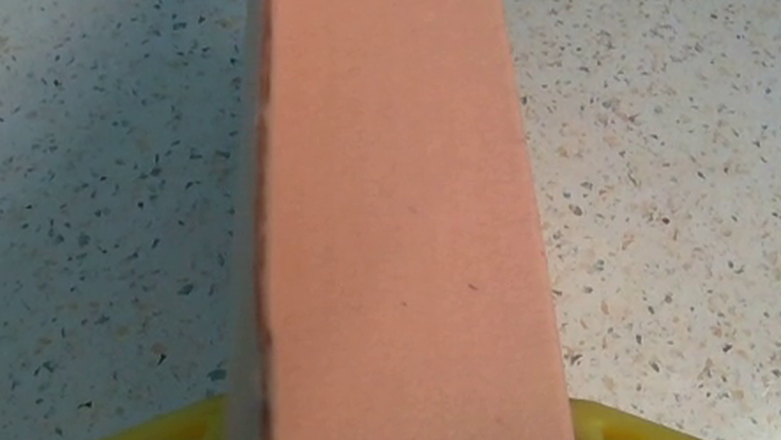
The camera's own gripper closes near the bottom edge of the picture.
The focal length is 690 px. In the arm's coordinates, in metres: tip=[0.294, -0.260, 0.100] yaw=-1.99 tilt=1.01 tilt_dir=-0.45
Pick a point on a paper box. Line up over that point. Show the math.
Paper box: at (393, 205)
Going straight down, the gripper lands at: (401, 439)
Gap right in the image ≈ -0.002 m
Gap up in the image ≈ 0.026 m
Image right, in the arm's axes = (cos(yaw), sin(yaw)) = (cos(-1.99), sin(-1.99)) = (-0.407, -0.913)
Image up, in the arm's axes = (-sin(yaw), cos(yaw)) = (0.913, -0.407)
Move = gap right × image right + gap up × image up = -0.002 × (-0.407, -0.913) + 0.026 × (0.913, -0.407) = (0.025, -0.009) m
New position = tip + move = (0.294, -0.260) + (0.025, -0.009) = (0.319, -0.269) m
Distance to move = √(0.025² + (-0.009)²) = 0.027 m
Lined up to begin with (within 0.02 m)? 0.027 ≥ 0.02, so no
